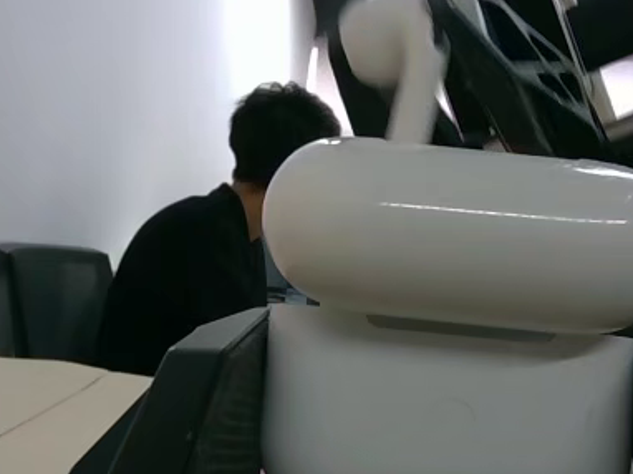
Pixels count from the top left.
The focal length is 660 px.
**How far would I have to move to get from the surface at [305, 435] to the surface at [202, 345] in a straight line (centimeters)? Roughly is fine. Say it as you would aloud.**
Two centimetres.

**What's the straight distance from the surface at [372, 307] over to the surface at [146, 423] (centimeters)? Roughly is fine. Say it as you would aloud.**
Three centimetres.

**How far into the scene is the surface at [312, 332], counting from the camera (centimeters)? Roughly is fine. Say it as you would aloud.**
Nine centimetres.

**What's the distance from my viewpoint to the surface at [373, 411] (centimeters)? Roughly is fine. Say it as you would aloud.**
Eight centimetres.

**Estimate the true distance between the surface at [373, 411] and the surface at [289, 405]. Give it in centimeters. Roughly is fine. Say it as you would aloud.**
One centimetre.

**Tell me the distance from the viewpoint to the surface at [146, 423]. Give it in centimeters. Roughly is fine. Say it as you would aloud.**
Seven centimetres.

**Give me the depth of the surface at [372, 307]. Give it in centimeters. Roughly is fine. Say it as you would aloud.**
Eight centimetres.

